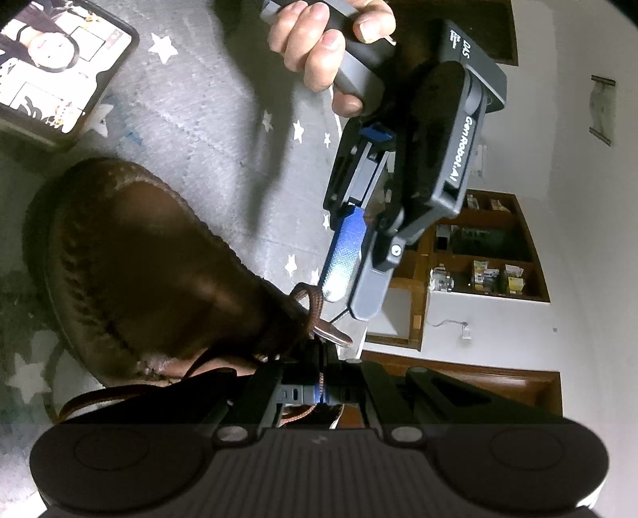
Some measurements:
1. how far away is point x=375, y=73 from the camera in this shot
Tell me briefly.
Somewhere near 0.13m.
2. how far away is point x=461, y=323 from the camera in this shot
Tell me briefly.
Somewhere near 2.37m.
3. how far away is point x=502, y=299 from the camera in this shot
Tell me briefly.
Somewhere near 2.47m.
4. how far away is point x=491, y=231 from the camera in this shot
Tell me briefly.
Somewhere near 3.70m.
